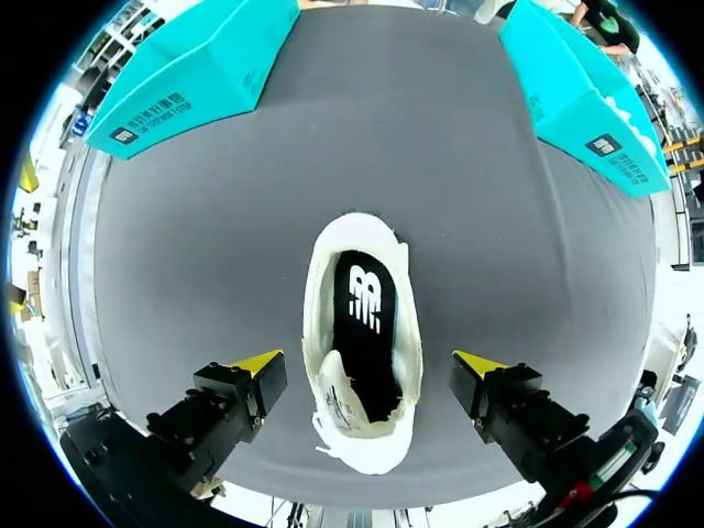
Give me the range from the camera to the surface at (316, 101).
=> approx. 9.0 in
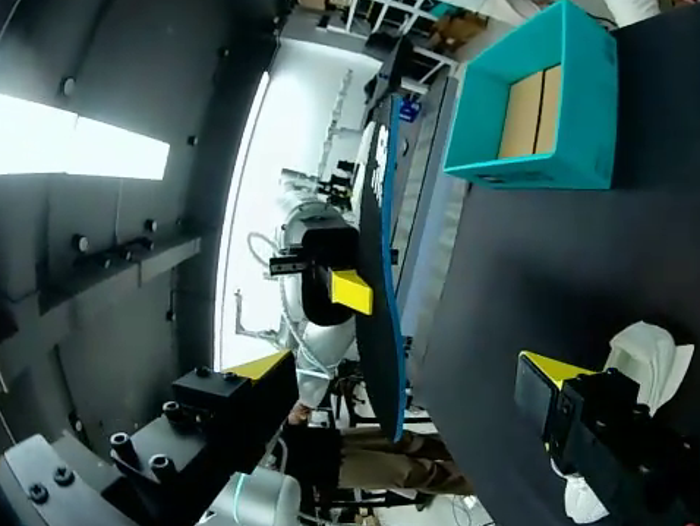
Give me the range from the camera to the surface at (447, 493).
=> approx. 53.8 in
